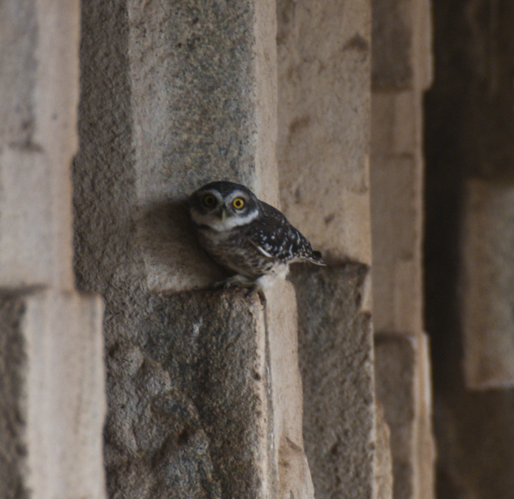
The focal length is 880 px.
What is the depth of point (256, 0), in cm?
112.3
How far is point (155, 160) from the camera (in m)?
1.11
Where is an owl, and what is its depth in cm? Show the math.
Location: (246, 234)
Opposite edges: (191, 195), (322, 265)
Size in the image = √((322 - 191)² + (265 - 195)²) = 149 px
Actual size ≈ 19.0 cm
Distance = focal length · actual size / size in the image = 880 · 19.0 / 149 = 112.2 cm
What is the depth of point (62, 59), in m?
0.86
